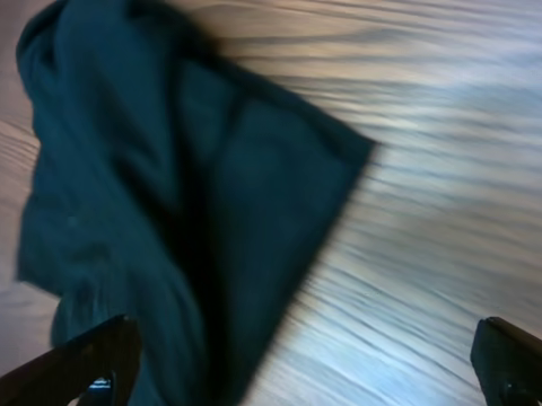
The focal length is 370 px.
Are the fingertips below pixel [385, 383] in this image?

No.

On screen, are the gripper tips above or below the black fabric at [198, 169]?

In the image, the gripper tips are below the black fabric at [198, 169].

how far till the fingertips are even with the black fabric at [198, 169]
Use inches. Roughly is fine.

5 inches in the pointing direction.

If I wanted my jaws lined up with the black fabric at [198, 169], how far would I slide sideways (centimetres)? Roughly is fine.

Just about 7 centimetres to the left.

